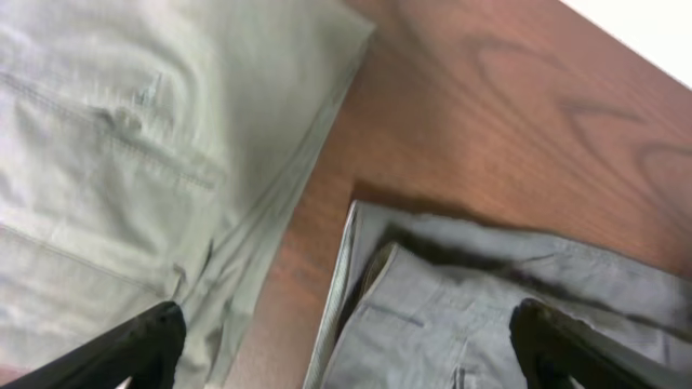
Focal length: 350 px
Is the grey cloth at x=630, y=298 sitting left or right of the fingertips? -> Right
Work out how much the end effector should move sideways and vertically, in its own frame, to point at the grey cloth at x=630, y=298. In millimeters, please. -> 259 millimeters right, 154 millimeters down
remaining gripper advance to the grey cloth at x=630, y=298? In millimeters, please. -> 175 millimeters
